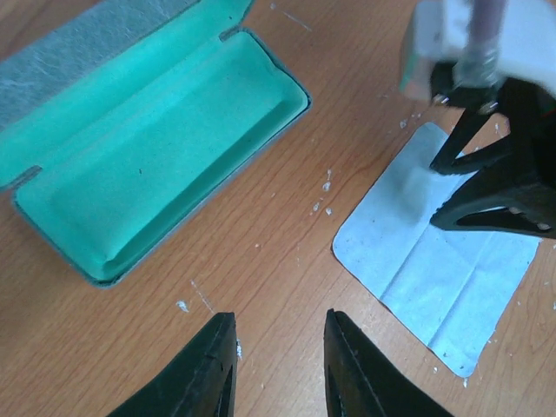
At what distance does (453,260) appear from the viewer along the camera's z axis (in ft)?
0.81

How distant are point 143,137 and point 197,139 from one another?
30 mm

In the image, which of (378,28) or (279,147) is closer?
(279,147)

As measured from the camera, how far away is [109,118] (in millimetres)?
175

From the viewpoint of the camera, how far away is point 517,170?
0.15 metres

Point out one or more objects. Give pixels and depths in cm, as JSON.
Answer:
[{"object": "cloth", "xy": [434, 269], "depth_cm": 24.0}]

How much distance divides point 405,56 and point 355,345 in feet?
0.41

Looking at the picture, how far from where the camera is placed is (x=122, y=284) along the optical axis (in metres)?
0.18

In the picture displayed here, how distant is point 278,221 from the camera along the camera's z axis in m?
0.21

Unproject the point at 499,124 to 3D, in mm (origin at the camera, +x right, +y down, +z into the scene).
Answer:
(187, -71, 280)

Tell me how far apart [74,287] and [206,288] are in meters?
0.07

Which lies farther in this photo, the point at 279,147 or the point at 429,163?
the point at 429,163

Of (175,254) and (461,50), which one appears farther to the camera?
(175,254)

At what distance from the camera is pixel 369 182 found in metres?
0.24

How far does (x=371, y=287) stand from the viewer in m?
0.22

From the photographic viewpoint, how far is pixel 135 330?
181mm

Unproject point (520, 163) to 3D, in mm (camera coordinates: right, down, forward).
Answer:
(109, -20, 149)
